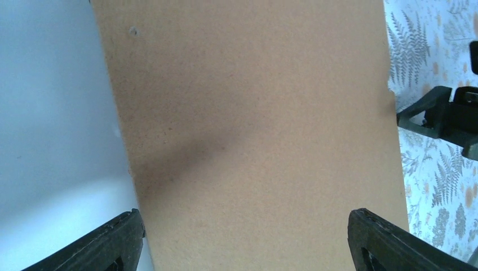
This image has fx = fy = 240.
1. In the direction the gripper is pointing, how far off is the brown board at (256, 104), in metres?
0.10
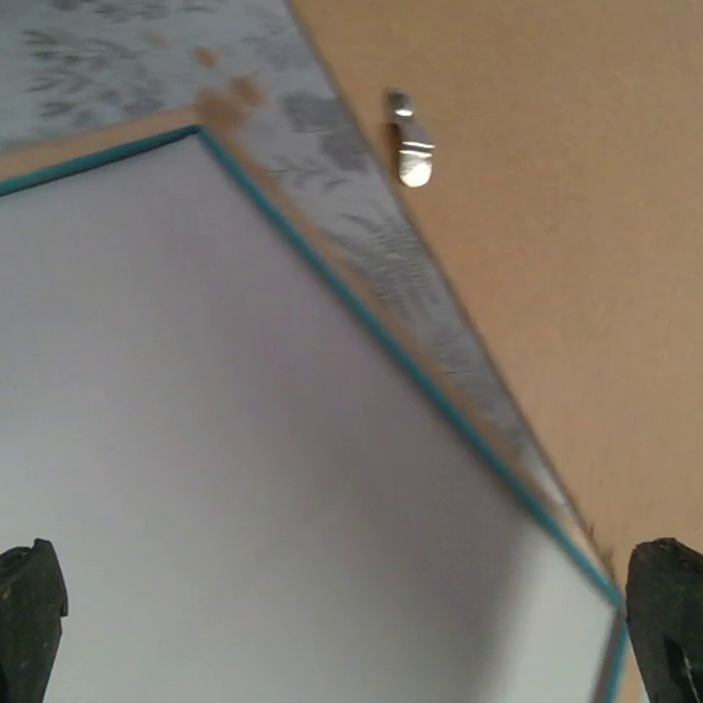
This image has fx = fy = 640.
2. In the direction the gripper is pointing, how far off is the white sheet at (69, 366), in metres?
0.18
